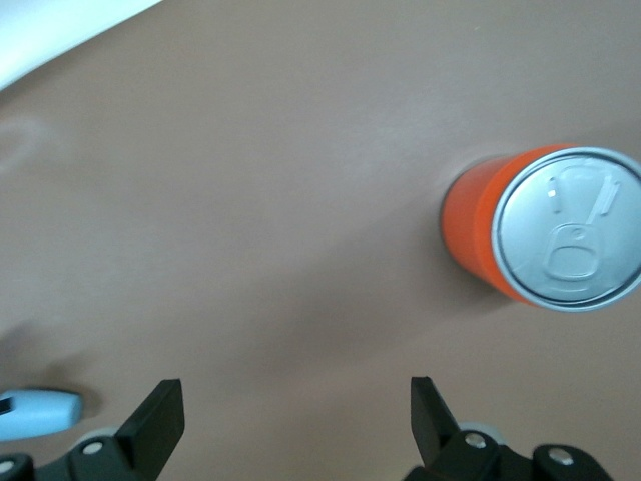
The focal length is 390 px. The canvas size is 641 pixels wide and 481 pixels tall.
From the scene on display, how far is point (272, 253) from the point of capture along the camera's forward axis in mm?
618

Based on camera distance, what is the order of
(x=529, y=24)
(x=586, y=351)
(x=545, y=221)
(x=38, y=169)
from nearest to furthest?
(x=545, y=221) → (x=529, y=24) → (x=586, y=351) → (x=38, y=169)

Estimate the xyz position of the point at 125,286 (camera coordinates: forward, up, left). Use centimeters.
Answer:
(64.8, -7.4, 33.2)

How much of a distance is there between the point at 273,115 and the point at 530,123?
0.38m

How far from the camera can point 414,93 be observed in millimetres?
568

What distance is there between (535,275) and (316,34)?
17.51 inches

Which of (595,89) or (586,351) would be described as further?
(586,351)

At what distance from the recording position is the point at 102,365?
2.205ft

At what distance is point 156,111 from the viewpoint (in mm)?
605

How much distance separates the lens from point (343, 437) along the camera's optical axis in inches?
25.50

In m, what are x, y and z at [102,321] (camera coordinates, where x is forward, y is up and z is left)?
(0.660, -0.136, 0.378)

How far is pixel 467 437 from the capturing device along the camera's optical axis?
0.365 ft

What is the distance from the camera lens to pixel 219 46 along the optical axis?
58.4cm

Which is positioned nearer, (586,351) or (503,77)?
(503,77)

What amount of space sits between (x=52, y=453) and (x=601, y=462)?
946 mm

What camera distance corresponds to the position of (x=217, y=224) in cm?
62.0

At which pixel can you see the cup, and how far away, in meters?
(35, 413), 0.633 meters

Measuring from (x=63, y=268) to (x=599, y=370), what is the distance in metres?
0.89
